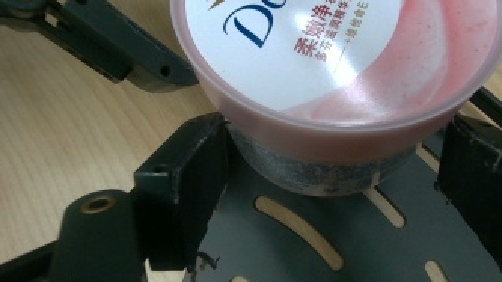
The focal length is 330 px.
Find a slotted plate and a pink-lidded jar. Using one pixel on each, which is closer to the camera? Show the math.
Slotted plate: pixel (386, 257), depth: about 16.8 cm
Pink-lidded jar: pixel (344, 32), depth: about 7.3 cm
Compare the depths: 7.3 < 16.8
Answer: pink-lidded jar
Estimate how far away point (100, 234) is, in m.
0.054
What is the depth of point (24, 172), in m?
0.180
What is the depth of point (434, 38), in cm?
7.3
